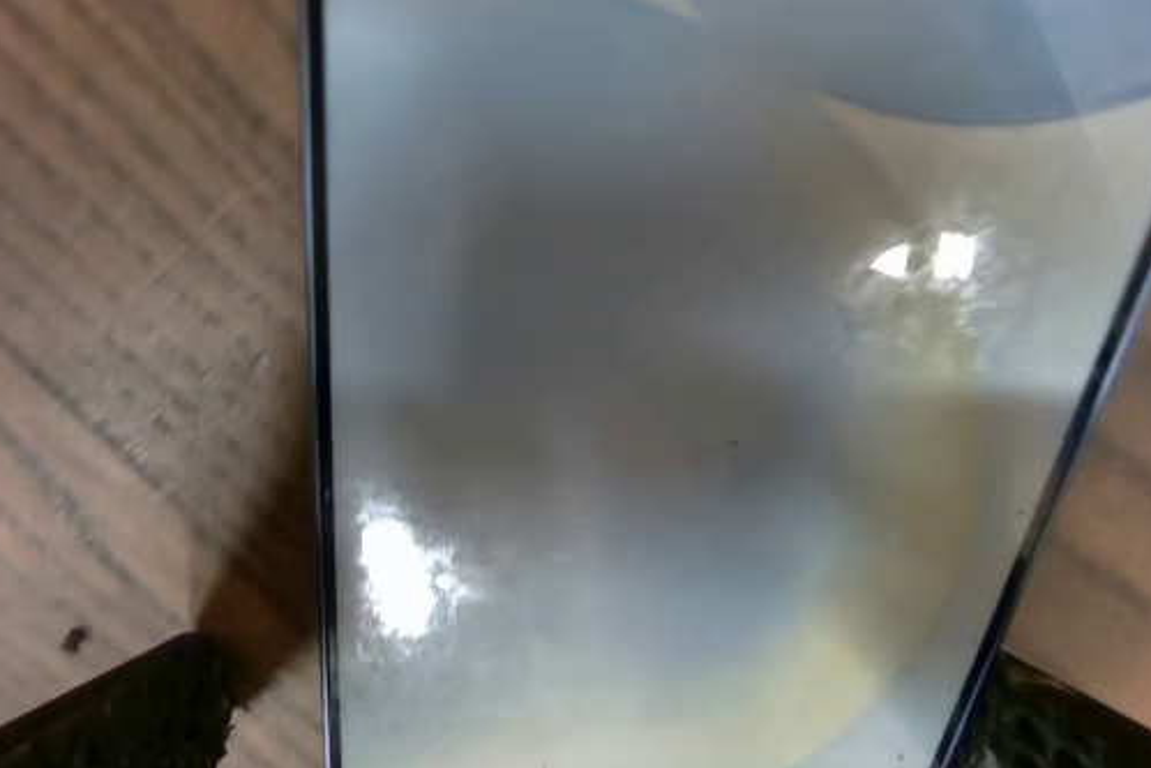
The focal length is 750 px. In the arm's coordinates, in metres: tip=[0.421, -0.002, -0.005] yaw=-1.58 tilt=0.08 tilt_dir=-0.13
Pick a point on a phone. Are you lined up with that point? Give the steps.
Phone: pixel (736, 241)
Going straight down, the gripper lands at: (585, 677)
Gap right in the picture ≈ 0.014 m
Gap up in the picture ≈ 0.055 m
Picture right, in the arm's axes = (cos(yaw), sin(yaw)) = (cos(-1.58), sin(-1.58)) = (-0.009, -1.000)
Picture up, in the arm's axes = (-sin(yaw), cos(yaw)) = (1.000, -0.009)
Move = gap right · picture right + gap up · picture up = 0.014 · (-0.009, -1.000) + 0.055 · (1.000, -0.009) = (0.055, -0.014) m
New position = tip + move = (0.421, -0.002) + (0.055, -0.014) = (0.476, -0.016) m
Length of the move = √(0.055² + (-0.014)²) = 0.057 m
Lined up (within 0.02 m)? 0.057 ≥ 0.02, so no
